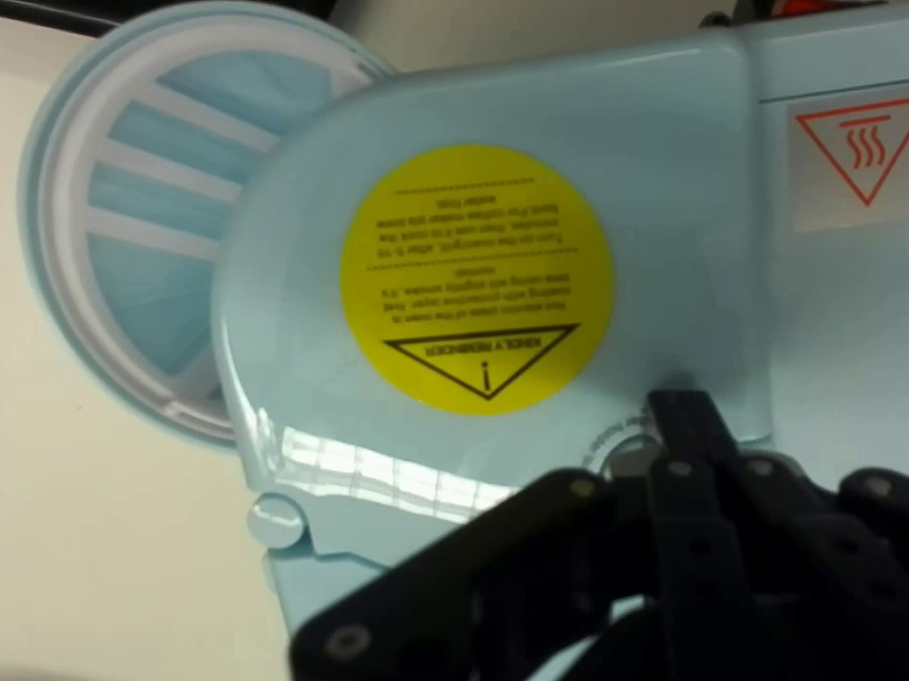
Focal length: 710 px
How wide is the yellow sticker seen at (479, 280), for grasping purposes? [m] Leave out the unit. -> 0.064
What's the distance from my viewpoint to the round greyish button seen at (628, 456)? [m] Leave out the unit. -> 0.174
